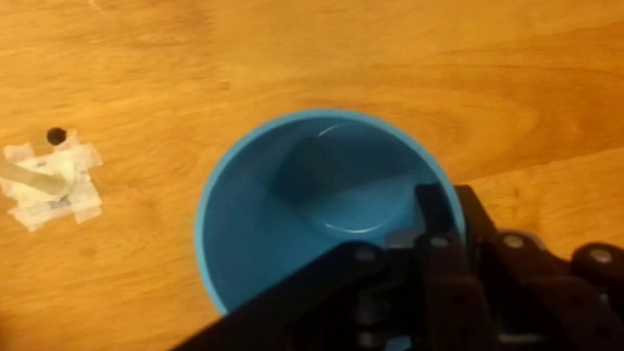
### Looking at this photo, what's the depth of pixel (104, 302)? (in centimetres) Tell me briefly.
Looks like 28.2 centimetres.

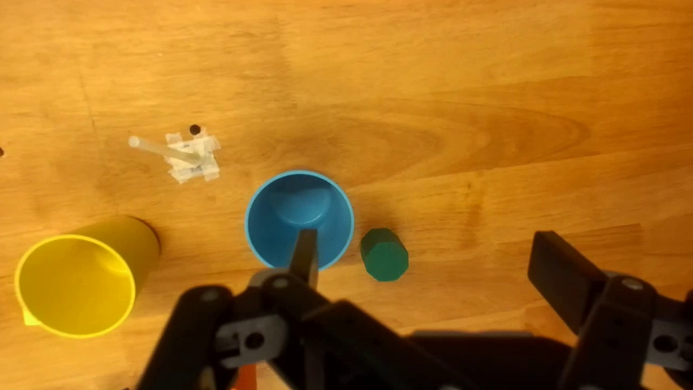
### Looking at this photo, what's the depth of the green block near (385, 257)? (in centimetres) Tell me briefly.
Looks like 34.2 centimetres.

